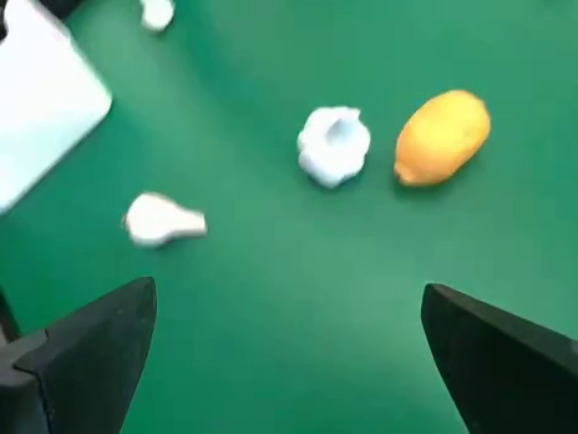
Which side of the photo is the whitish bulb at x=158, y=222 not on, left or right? Right
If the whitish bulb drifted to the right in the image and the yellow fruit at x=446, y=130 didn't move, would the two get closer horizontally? Yes
